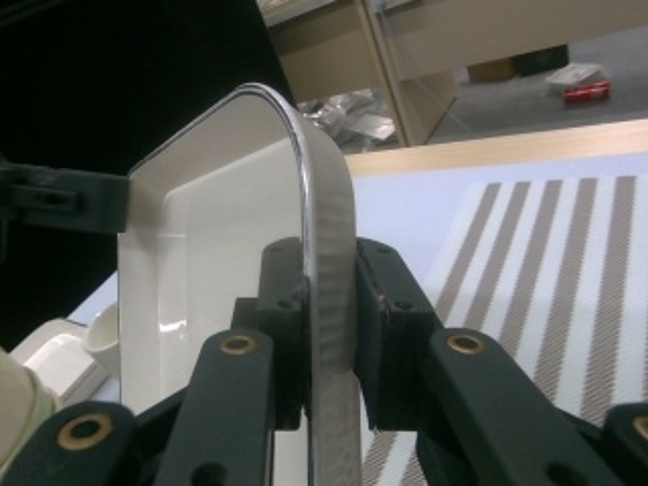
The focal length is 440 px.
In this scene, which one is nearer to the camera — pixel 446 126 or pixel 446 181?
pixel 446 181

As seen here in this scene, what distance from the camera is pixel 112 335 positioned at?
13.21 inches

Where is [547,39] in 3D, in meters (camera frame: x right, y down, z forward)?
(0.691, -0.633, 1.426)

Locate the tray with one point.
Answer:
[201,233]

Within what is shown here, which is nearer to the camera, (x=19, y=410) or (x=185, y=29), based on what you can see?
(x=19, y=410)

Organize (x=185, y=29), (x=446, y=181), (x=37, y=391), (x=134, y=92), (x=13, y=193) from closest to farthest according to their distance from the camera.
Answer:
(x=13, y=193)
(x=37, y=391)
(x=446, y=181)
(x=134, y=92)
(x=185, y=29)

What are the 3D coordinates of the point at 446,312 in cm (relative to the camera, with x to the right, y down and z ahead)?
(8.0, 4.6, 30.0)

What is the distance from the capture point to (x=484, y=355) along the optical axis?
2.65 inches

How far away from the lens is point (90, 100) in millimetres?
1130

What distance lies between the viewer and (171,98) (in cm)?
129.8

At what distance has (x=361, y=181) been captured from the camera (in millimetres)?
487

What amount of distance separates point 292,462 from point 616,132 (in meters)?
0.45

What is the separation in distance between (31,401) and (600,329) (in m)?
0.33

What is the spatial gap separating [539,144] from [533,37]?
120.9 cm

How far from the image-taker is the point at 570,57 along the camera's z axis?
6.783 feet

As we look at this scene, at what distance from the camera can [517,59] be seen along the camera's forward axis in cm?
208.2

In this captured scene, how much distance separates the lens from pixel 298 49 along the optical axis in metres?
1.73

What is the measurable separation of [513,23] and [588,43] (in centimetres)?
93.9
